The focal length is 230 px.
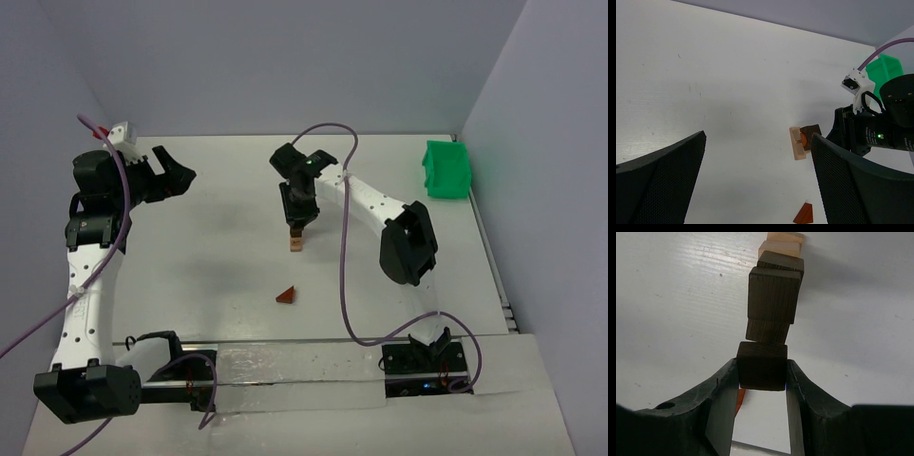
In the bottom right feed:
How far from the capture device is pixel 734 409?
132 millimetres

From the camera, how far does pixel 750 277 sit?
0.130 meters

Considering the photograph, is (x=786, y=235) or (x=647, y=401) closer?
(x=786, y=235)

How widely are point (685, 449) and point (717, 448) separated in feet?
0.107

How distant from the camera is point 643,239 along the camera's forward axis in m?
0.213

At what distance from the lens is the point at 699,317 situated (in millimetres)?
256

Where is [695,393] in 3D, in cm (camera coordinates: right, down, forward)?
(-2.7, 1.9, 9.0)

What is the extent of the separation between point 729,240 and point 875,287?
5.58 inches

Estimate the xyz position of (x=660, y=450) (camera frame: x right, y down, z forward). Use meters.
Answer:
(-0.024, 0.025, 0.054)

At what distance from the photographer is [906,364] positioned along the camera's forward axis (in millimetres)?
255

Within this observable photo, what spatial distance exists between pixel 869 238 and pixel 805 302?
79mm

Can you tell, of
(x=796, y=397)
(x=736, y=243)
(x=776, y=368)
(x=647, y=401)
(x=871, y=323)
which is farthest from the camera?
(x=647, y=401)

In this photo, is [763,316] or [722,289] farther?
[722,289]

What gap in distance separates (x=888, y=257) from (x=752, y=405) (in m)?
0.247

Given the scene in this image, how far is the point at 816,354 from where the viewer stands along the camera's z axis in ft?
0.866

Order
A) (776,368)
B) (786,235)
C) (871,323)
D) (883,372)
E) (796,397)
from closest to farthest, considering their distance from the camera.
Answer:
1. (796,397)
2. (776,368)
3. (786,235)
4. (871,323)
5. (883,372)

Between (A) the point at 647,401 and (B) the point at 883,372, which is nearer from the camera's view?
(B) the point at 883,372

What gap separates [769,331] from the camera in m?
0.149

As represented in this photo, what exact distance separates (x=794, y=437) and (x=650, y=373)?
0.283 m

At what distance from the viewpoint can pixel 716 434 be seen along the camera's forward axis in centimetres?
9.1

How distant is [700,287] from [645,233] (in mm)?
68

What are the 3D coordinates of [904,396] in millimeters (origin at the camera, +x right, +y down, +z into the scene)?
(176, 65, 283)

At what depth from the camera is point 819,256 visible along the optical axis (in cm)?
20.1
